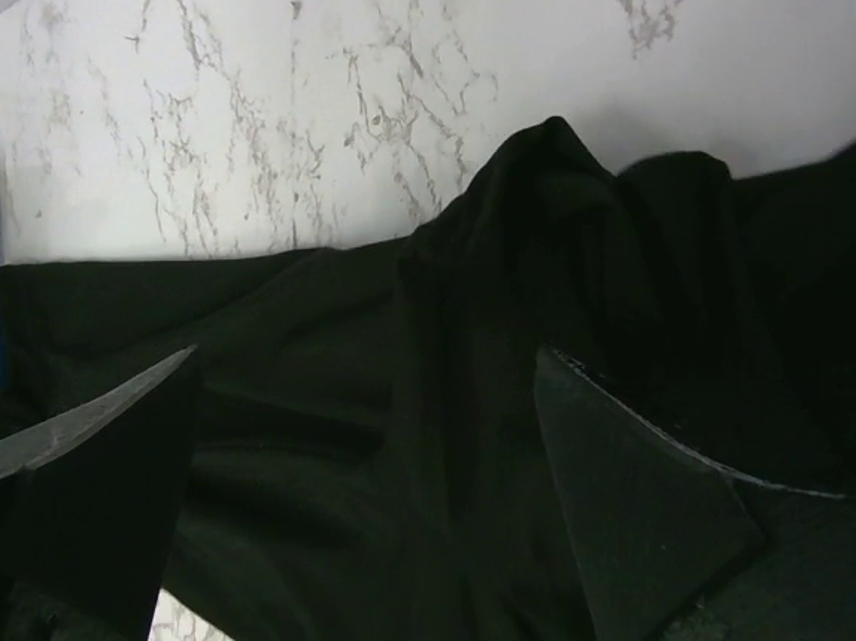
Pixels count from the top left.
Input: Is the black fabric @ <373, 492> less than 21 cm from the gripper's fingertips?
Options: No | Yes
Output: Yes
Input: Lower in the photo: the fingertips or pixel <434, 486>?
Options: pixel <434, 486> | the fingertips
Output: pixel <434, 486>
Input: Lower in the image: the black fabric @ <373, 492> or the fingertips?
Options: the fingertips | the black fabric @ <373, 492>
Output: the black fabric @ <373, 492>
